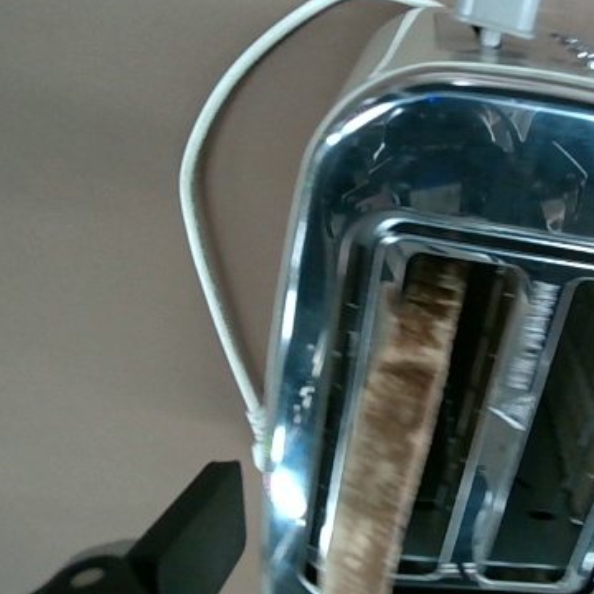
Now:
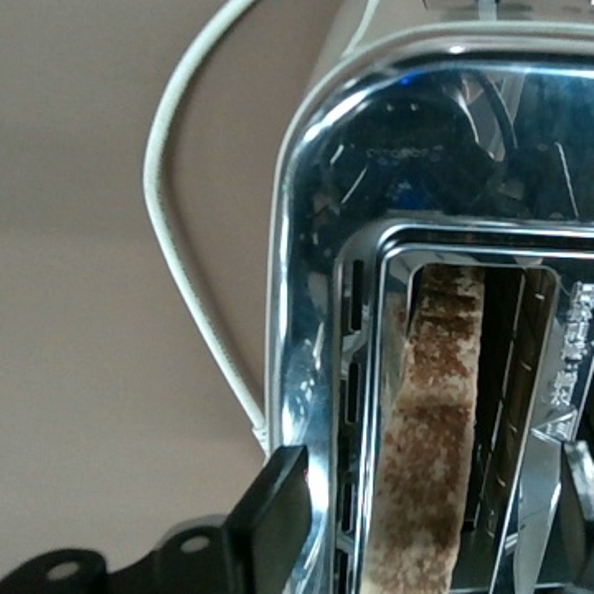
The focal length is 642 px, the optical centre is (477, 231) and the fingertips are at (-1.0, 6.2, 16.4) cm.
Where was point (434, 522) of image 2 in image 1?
[397, 457]
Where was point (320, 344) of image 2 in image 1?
[321, 311]
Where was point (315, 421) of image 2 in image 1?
[310, 379]
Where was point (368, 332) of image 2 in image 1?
[363, 306]
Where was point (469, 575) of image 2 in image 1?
[425, 544]
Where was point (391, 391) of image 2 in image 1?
[376, 355]
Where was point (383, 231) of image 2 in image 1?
[383, 222]
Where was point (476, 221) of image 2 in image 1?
[461, 222]
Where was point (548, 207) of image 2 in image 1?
[521, 216]
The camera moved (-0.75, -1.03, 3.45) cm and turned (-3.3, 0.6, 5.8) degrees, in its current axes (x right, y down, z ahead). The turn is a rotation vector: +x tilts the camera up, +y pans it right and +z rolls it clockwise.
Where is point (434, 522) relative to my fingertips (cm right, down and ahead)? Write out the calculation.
In image 1: (397, 457)
Lens distortion: small
Without the rotation = (397, 457) rotated by (3.3, -0.6, -5.8) degrees = (413, 424)
Disparity in y = 424 - 522 = -98 px
Pixels from centre = 424 - 231 = 193 px
Depth = (focal length · move down - pixels from centre · move ahead) / disparity = (642 · (-1.03) - 193 · 3.45) / (-98) = (-661.26 - 665.85) / (-98) = -1327.11 / (-98) = 13.5 cm
Right of the camera = (x - centre x) · depth / focal length = (434 - 477) · 13.5 / 642 = -0.9 cm
Down from the camera = (y - centre y) · depth / focal length = (522 - 231) · 13.5 / 642 = 6.1 cm
Offset = (right, down, depth) - fingertips = (-0.9, 6.1, 13.5) - (-1.0, 6.2, 16.4) = (0.1, -0.1, -2.9) cm
If I closed now, would that point be between the fingertips? maybe
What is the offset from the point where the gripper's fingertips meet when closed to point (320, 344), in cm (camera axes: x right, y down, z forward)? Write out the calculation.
In image 1: (321, 311)
Lens distortion: small
Without the rotation = (321, 311) rotated by (3.3, -0.6, -5.8) degrees = (322, 289)
Disparity in y = 289 - 344 = -55 px
Pixels from centre = 289 - 231 = 58 px
Depth = (focal length · move down - pixels from centre · move ahead) / disparity = (642 · (-1.03) - 58 · 3.45) / (-55) = (-661.26 - 200.1) / (-55) = -861.36 / (-55) = 15.7 cm
Right of the camera = (x - centre x) · depth / focal length = (320 - 477) · 15.7 / 642 = -3.8 cm
Down from the camera = (y - centre y) · depth / focal length = (344 - 231) · 15.7 / 642 = 2.8 cm
Offset = (right, down, depth) - fingertips = (-3.8, 2.8, 15.7) - (-1.0, 6.2, 16.4) = (-2.8, -3.4, -0.7) cm
If I closed now, would that point be between the fingertips? no
